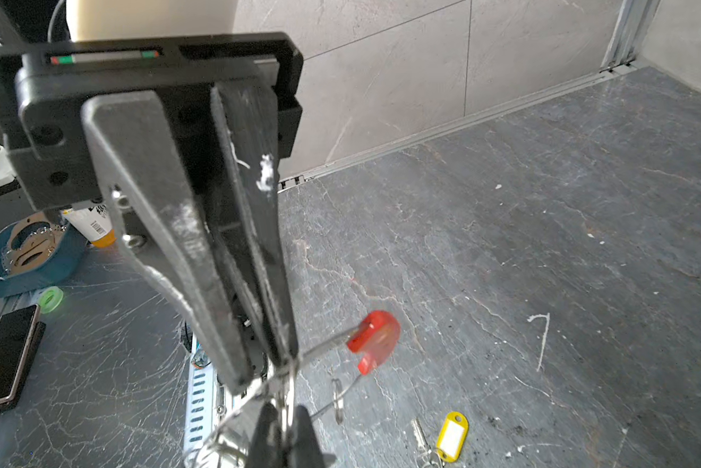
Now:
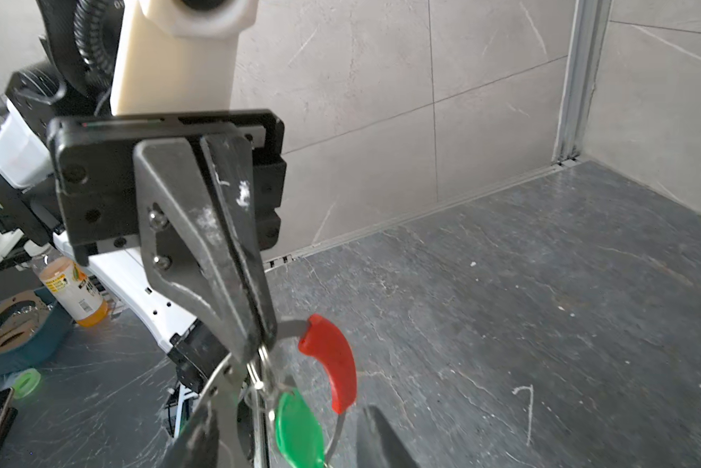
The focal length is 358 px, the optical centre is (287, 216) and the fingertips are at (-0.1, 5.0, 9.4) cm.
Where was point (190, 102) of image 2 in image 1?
[180, 25]
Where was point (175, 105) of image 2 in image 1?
[158, 29]
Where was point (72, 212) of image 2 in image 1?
[33, 177]
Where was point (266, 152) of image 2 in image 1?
[279, 91]
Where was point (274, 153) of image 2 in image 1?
[289, 94]
